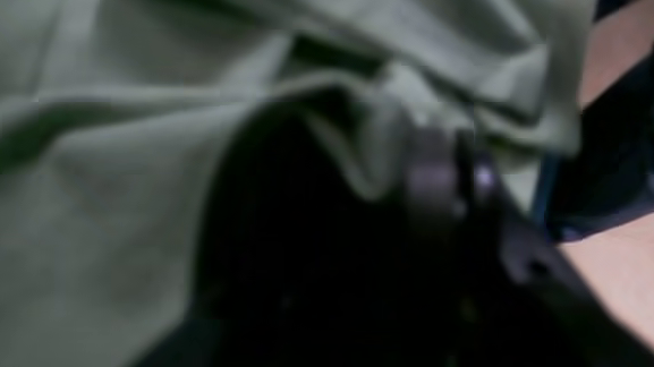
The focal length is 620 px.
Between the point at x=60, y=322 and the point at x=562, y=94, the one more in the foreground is the point at x=60, y=322.
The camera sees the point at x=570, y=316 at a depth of 3 inches.
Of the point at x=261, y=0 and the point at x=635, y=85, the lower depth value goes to the point at x=261, y=0.
